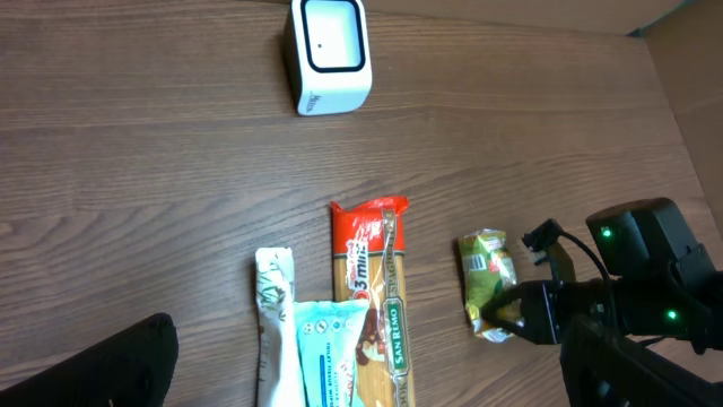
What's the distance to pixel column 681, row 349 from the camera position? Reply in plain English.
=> I'd estimate 63.0 centimeters.
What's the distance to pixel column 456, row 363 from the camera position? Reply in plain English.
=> I'd estimate 46.1 centimeters.
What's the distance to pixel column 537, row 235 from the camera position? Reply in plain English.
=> I'd estimate 42.2 centimeters.
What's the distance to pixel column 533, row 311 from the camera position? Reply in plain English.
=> I'd estimate 38.8 centimeters.
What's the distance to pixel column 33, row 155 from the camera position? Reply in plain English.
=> I'd estimate 34.4 centimeters.
